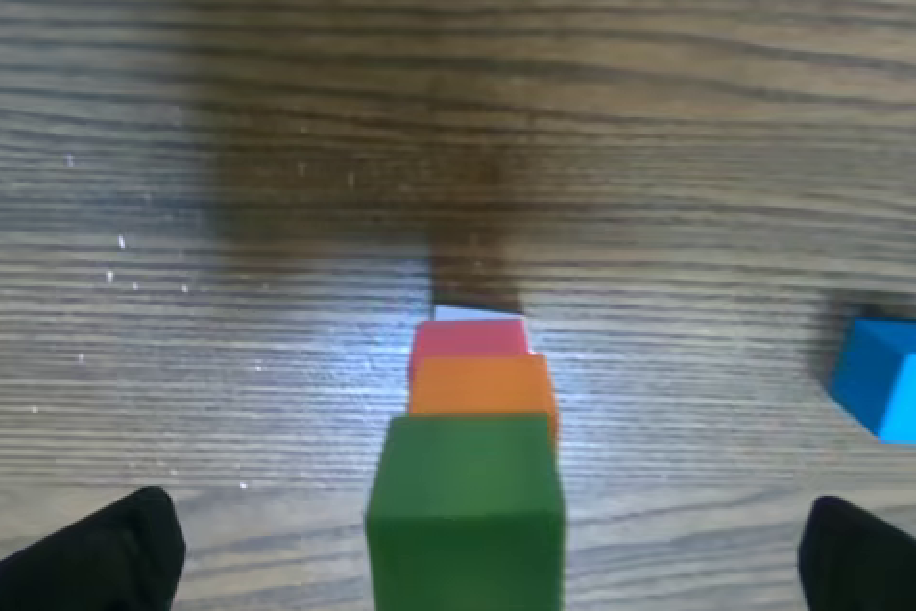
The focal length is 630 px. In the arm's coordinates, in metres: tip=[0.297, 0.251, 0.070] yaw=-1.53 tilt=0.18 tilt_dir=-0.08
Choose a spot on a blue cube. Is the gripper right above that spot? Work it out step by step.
Blue cube: at (911, 383)
Spot straight below the gripper: (484, 528)
Offset right in the picture ≈ 0.111 m
Offset up in the picture ≈ -0.001 m
Picture right, in the arm's axes = (cos(yaw), sin(yaw)) = (cos(-1.53), sin(-1.53)) = (0.041, -0.999)
Picture up, in the arm's axes = (-sin(yaw), cos(yaw)) = (0.999, 0.041)
Move = offset right × picture right + offset up × picture up = 0.111 × (0.041, -0.999) + (-0.001) × (0.999, 0.041) = (0.004, -0.111) m
Goal = tip + move = (0.297, 0.251) + (0.004, -0.111) = (0.301, 0.140) m
Length of the move = √(0.004² + (-0.111)²) = 0.111 m
Lined up (within 0.02 m)? 0.111 ≥ 0.02, so no
